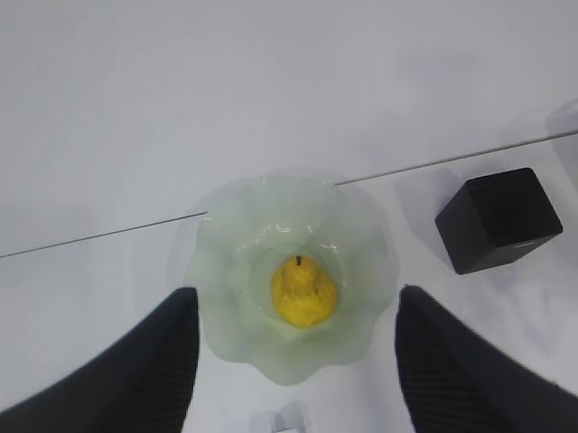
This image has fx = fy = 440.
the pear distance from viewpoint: 0.437 m.
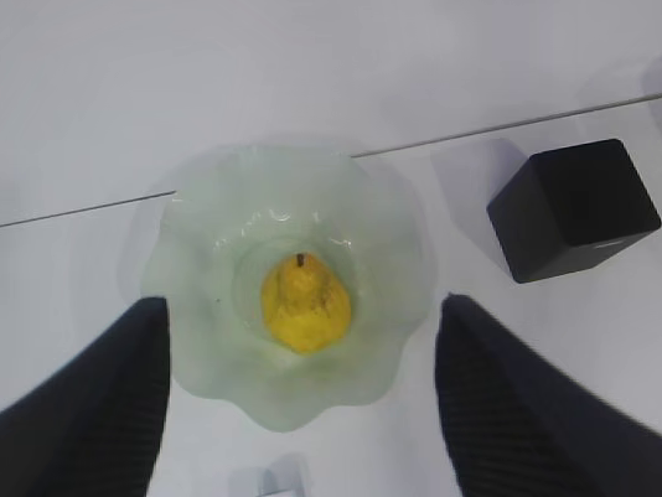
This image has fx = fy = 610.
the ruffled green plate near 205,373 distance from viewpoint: 0.446 m.
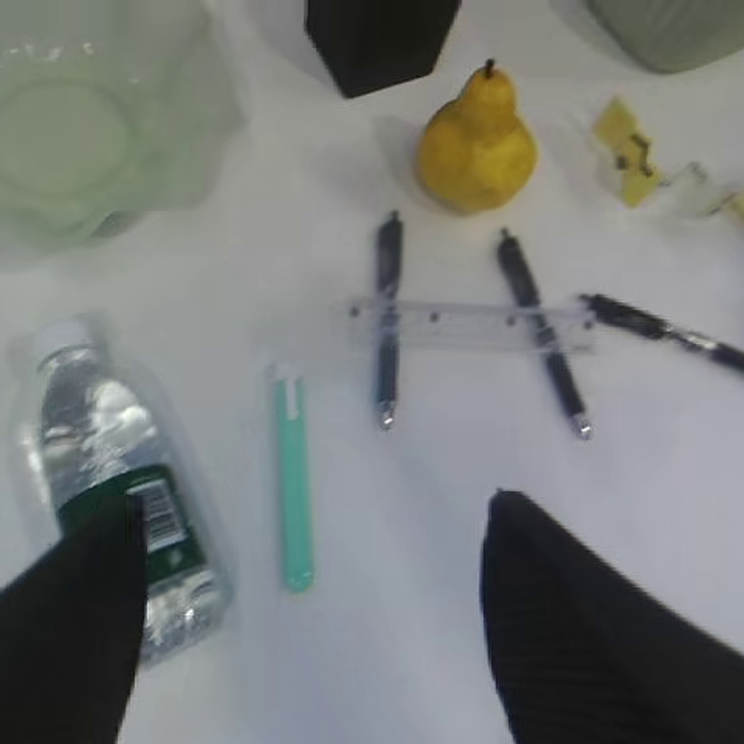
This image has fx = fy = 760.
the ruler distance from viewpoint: 0.476 m.
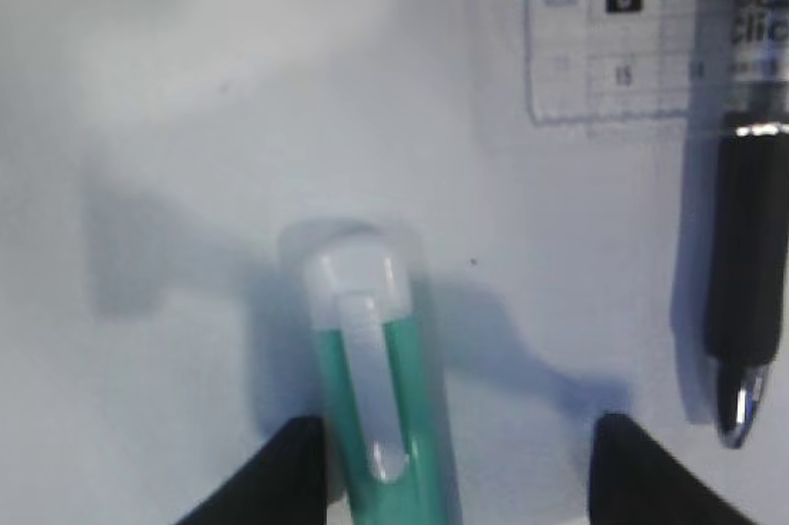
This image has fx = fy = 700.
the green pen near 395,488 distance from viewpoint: 0.113 m.
